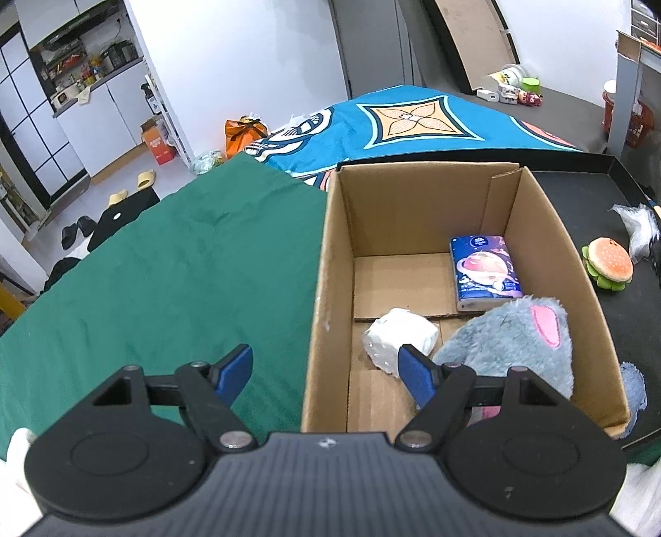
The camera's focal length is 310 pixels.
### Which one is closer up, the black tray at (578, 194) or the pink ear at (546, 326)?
The pink ear

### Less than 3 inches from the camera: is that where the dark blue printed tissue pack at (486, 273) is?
No

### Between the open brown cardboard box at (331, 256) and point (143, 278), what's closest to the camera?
The open brown cardboard box at (331, 256)

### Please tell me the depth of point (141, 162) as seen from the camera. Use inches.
About 70.3 inches

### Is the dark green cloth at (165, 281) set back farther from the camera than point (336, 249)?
Yes

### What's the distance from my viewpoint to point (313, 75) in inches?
About 50.8 inches

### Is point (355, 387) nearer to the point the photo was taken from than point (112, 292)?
Yes

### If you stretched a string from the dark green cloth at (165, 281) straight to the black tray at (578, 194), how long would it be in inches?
About 20.0 inches

